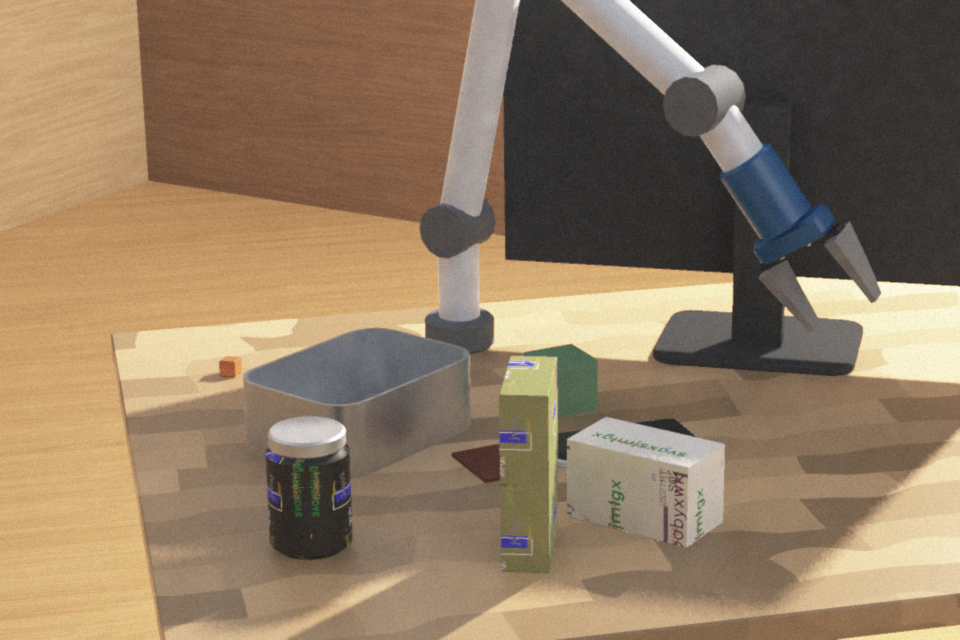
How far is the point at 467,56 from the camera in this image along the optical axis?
2260 millimetres

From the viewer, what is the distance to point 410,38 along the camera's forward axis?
5.29m

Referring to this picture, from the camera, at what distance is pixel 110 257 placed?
517.7cm

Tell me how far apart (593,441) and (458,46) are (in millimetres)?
3412

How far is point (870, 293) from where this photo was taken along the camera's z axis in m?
2.10

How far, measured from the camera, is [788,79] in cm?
226.8

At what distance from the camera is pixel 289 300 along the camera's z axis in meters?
4.83

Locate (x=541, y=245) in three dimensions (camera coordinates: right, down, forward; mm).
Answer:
(69, -84, 2396)

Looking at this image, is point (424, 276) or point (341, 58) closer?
point (424, 276)

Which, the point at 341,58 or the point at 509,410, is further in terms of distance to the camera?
the point at 341,58

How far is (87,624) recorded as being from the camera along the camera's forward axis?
3.29m

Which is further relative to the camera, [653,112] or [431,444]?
[653,112]

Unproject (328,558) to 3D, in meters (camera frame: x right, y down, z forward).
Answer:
(-0.132, 0.208, 1.855)

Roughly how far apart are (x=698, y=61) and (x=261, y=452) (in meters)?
0.64

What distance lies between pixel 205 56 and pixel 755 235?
3.55 meters

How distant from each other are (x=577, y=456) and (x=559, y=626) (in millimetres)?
223

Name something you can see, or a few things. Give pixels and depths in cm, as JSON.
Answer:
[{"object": "box", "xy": [528, 464], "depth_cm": 178.9}]

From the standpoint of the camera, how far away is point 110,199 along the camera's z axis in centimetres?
569.4
